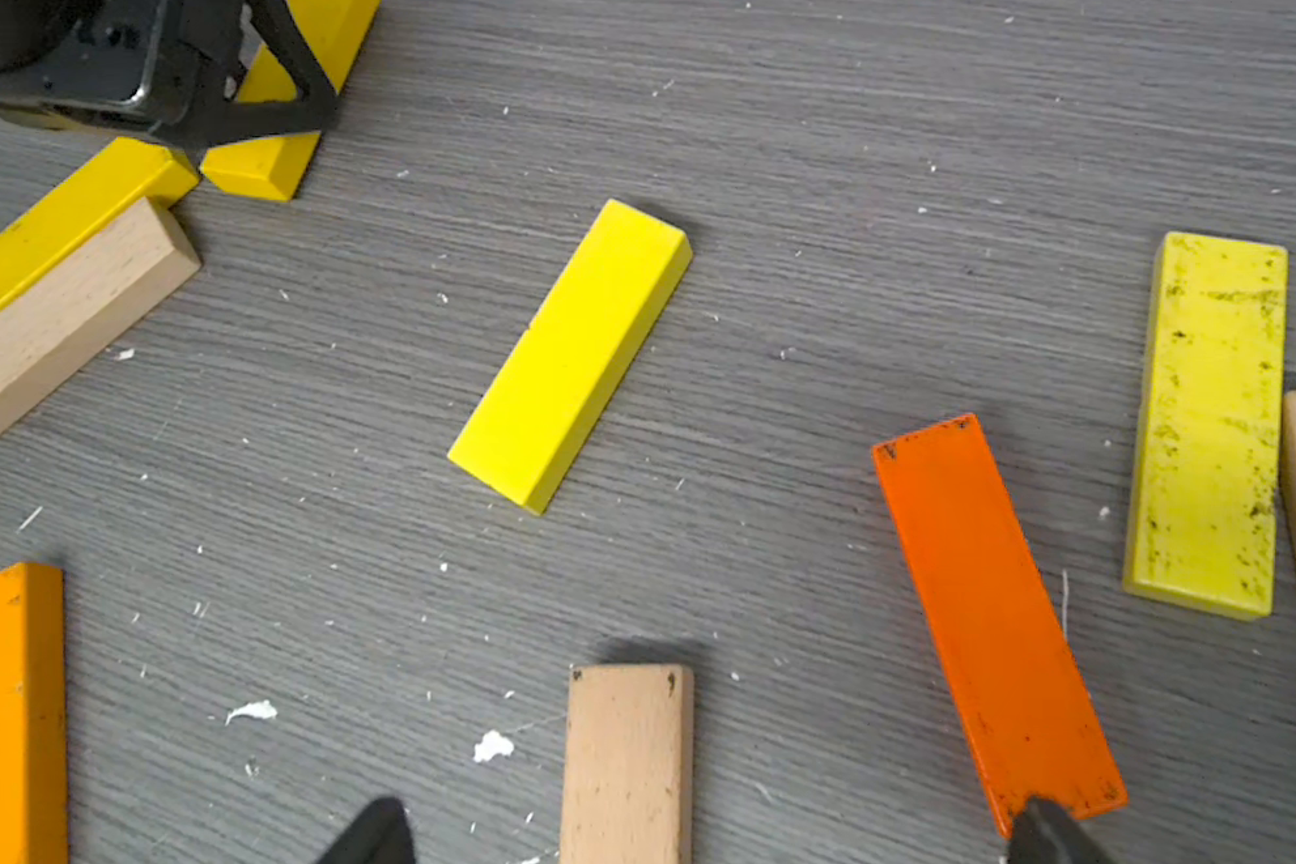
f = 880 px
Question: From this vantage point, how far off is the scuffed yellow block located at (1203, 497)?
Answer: around 20.8 cm

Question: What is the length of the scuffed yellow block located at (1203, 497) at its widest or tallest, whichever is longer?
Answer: around 8.9 cm

